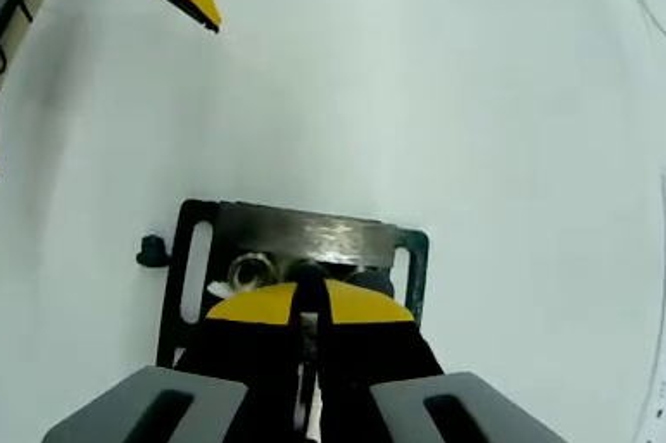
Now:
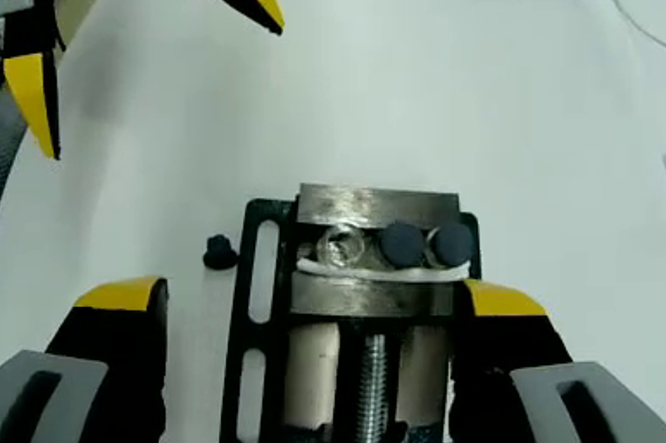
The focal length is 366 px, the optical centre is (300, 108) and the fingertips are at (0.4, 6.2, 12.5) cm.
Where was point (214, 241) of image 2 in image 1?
[147, 241]
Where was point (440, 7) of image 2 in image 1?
out of view
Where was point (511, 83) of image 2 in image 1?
[501, 86]
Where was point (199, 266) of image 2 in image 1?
[134, 264]
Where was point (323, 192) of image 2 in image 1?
[244, 212]
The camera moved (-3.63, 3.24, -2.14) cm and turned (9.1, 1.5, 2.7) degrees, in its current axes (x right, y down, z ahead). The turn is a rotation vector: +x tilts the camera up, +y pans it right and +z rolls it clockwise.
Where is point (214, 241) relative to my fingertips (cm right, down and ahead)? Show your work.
Match in image 1: (147, 241)
Lens distortion: too large to triangulate
Estimated depth ≈ 18.2 cm
Right of the camera ≈ -4.6 cm
Down from the camera ≈ 7.1 cm
Offset = (right, down, depth) − fingertips = (-4.6, 7.1, 18.2) − (0.4, 6.2, 12.5) = (-5.0, 0.9, 5.7) cm
Would closing now pinch that exact spot? no
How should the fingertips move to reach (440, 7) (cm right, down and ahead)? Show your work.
Match in image 1: out of view, so can't triangulate
Estimated depth ≈ 30.7 cm
Right of the camera ≈ 12.8 cm
Down from the camera ≈ -9.2 cm
Offset = (right, down, depth) − fingertips = (12.8, -9.2, 30.7) − (0.4, 6.2, 12.5) = (12.4, -15.4, 18.2) cm
Would closing now pinch that exact spot? no
